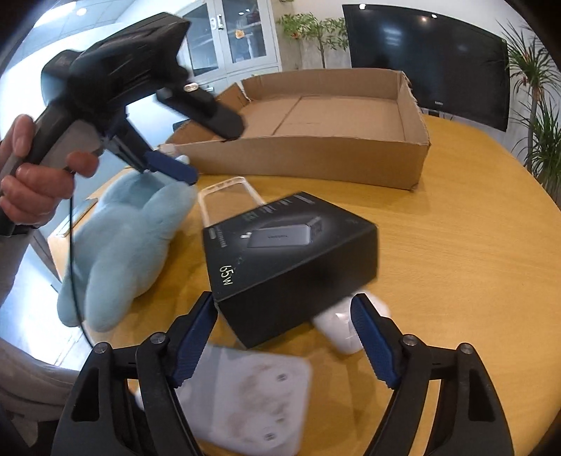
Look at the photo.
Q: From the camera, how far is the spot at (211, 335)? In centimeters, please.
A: 17.4 centimeters
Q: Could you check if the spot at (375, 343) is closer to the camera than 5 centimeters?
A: No
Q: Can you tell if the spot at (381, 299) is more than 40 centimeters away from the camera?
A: No
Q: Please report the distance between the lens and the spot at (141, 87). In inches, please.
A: 3.4 inches
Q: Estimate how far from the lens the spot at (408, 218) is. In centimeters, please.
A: 24.6 centimeters
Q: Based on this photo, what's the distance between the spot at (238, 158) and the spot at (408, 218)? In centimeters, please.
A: 26.8 centimeters
